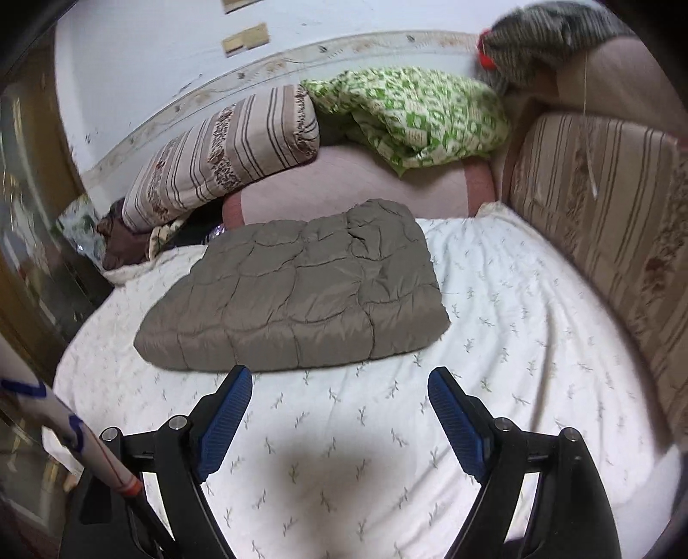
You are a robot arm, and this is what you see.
Give the depth of the spot at (343, 252) relative to the camera.
39.6 cm

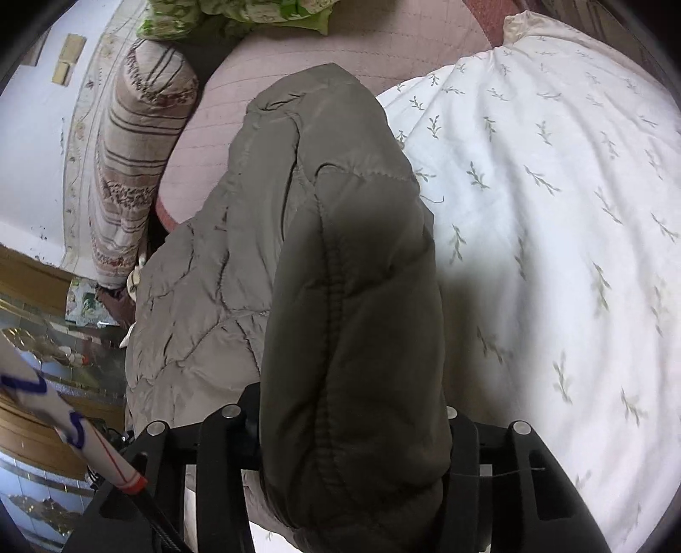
Give the depth of the spot at (514, 219) relative to the camera.
12.2 cm

